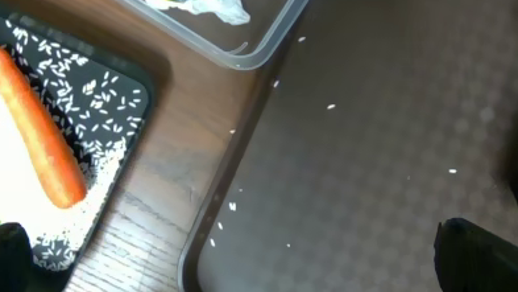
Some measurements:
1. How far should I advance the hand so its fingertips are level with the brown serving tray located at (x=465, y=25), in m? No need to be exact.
About 0.29 m
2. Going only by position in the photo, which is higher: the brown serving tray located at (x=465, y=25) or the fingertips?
The brown serving tray located at (x=465, y=25)
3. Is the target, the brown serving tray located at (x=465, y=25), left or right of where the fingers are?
Right
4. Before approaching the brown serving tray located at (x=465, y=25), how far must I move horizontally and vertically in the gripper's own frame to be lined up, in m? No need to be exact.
Right: 0.20 m, down: 0.04 m
